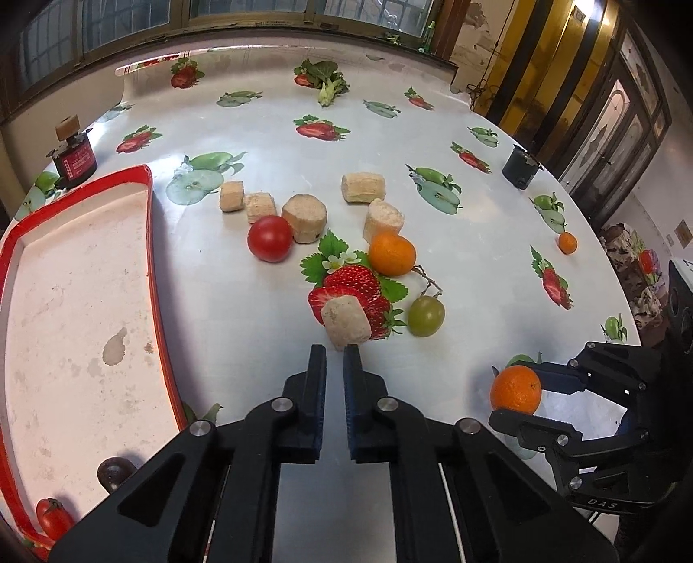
- Estimate how far from the lens the spot at (304, 273) is. [mm]
- 193 millimetres
- Can you tell how far the spot at (336, 127) is from the camera? [mm]
- 338 millimetres
- I need to know which of the spot at (256, 380) and the spot at (315, 183) is farther from the camera.
- the spot at (315, 183)
- nearer the camera? the spot at (226, 215) or the spot at (255, 67)
- the spot at (226, 215)
